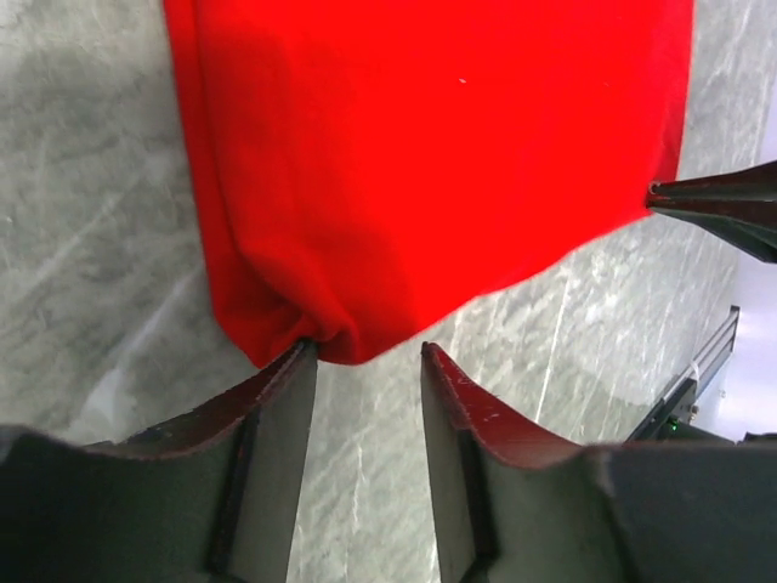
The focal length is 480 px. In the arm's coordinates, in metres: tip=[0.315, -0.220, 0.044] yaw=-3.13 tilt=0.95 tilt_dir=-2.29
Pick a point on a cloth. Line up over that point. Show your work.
Cloth: pixel (401, 157)
Going straight down, the gripper lands at: (343, 341)
Error right in the picture ≈ 0.034 m
Error up in the picture ≈ 0.061 m
Picture right, in the arm's axes = (cos(yaw), sin(yaw)) = (cos(-3.13), sin(-3.13)) = (-1.000, -0.012)
Picture up, in the arm's axes = (-sin(yaw), cos(yaw)) = (0.012, -1.000)
Move = error right × picture right + error up × picture up = 0.034 × (-1.000, -0.012) + 0.061 × (0.012, -1.000) = (-0.033, -0.061) m
Target = tip + move = (0.315, -0.220) + (-0.033, -0.061) = (0.282, -0.281) m
Distance to move = √((-0.033)² + (-0.061)²) = 0.069 m
Lined up before moving (within 0.02 m)? 0.069 ≥ 0.02, so no
